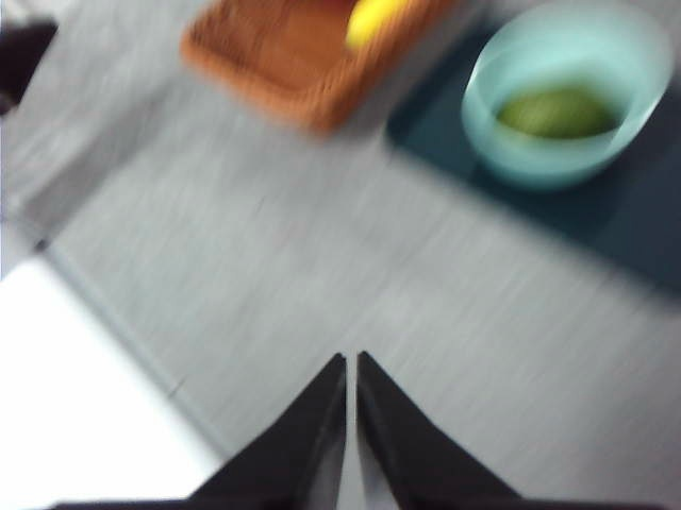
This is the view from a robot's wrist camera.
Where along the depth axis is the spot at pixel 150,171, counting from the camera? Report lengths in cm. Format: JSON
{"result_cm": 47.6}
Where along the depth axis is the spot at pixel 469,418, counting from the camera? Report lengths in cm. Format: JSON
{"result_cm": 30.0}
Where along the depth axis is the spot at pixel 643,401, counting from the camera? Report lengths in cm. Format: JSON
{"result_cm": 28.1}
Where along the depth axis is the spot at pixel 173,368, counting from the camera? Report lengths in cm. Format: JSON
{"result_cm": 36.9}
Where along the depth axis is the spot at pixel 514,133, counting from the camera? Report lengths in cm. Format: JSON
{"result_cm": 33.4}
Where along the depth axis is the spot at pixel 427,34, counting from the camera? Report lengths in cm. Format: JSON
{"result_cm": 46.2}
